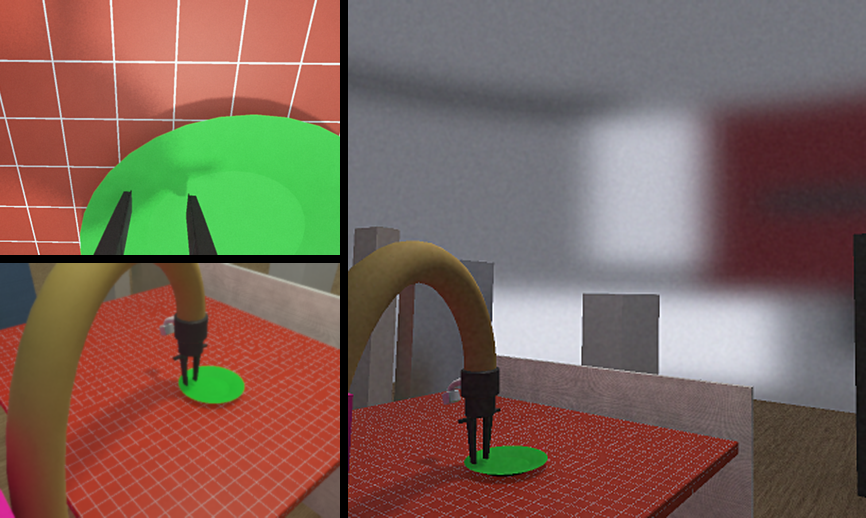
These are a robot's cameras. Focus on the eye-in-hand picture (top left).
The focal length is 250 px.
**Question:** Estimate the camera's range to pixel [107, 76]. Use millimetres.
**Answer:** About 112 millimetres.

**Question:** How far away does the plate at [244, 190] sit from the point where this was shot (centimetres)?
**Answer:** About 13.6 centimetres.

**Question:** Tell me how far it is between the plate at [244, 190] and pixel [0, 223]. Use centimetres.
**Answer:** About 14.3 centimetres.

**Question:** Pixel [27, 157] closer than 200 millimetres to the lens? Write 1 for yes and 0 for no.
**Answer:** 1

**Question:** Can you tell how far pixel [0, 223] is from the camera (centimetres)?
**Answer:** About 14.3 centimetres.

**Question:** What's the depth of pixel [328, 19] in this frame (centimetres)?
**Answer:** About 10.8 centimetres.

